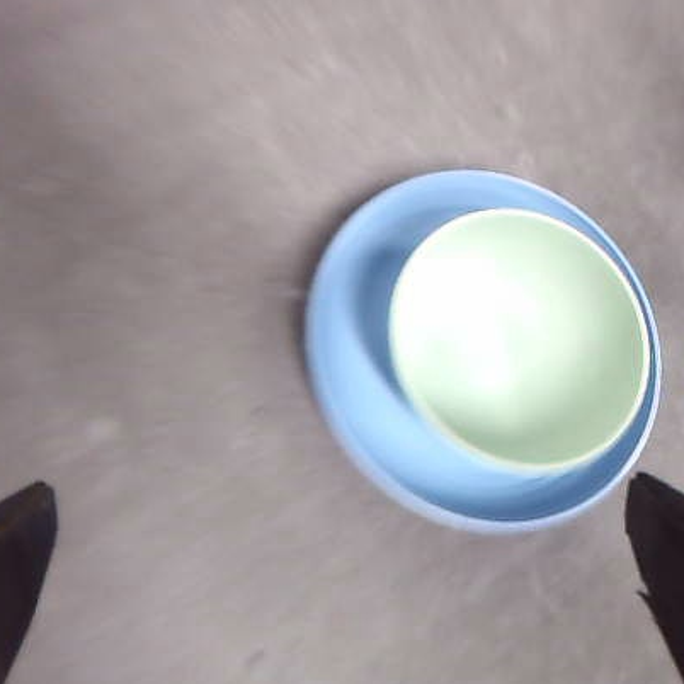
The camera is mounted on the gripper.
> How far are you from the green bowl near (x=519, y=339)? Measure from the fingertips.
~339 mm
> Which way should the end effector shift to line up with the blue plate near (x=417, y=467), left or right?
Right
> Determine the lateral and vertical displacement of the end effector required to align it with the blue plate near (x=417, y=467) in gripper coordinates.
38 mm right; 150 mm down
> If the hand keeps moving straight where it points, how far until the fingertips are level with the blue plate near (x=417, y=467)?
~253 mm
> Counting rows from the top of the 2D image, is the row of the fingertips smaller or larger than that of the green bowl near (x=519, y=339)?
Larger
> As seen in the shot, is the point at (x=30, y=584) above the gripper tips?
No
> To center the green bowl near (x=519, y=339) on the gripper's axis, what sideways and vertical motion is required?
100 mm right; 99 mm down
